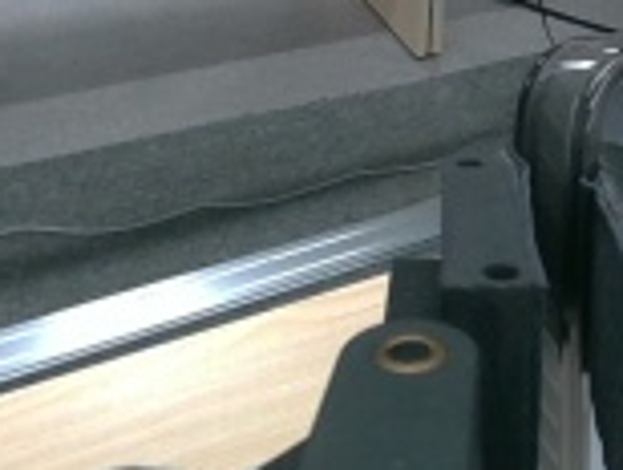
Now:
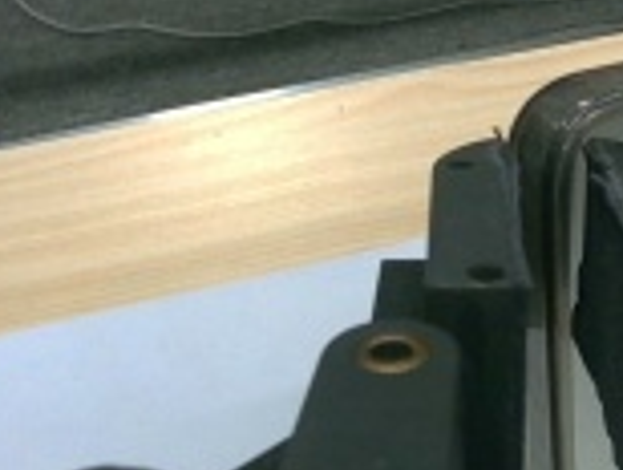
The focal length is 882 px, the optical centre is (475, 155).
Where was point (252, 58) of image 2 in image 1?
[145, 249]
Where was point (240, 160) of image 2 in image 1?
[127, 406]
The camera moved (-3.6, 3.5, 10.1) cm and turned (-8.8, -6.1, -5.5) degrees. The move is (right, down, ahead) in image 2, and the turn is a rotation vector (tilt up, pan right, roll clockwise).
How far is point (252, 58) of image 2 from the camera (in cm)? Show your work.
Same point in image 1: (145, 249)
Lens distortion: small
Without the rotation = (145, 249) rotated by (8.8, 6.1, 5.5) degrees = (248, 86)
Disparity in y = 86 - 58 = 28 px
Pixels from centre = 86 - 155 = -69 px
Depth = (focal length * move down - pixels from centre * move ahead) / disparity = (882 * 3.5 - (-69) * 10.1) / 28 = (3087 - (-696.9)) / 28 = 3783.9 / 28 = 135.1 cm
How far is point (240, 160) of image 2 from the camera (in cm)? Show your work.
Same point in image 1: (127, 406)
Lens distortion: small
Without the rotation = (127, 406) rotated by (8.8, 6.1, 5.5) degrees = (225, 231)
Disparity in y = 231 - 160 = 71 px
Pixels from centre = 231 - 155 = 76 px
Depth = (focal length * move down - pixels from centre * move ahead) / disparity = (882 * 3.5 - 76 * 10.1) / 71 = (3087 - 767.6) / 71 = 2319.4 / 71 = 32.7 cm
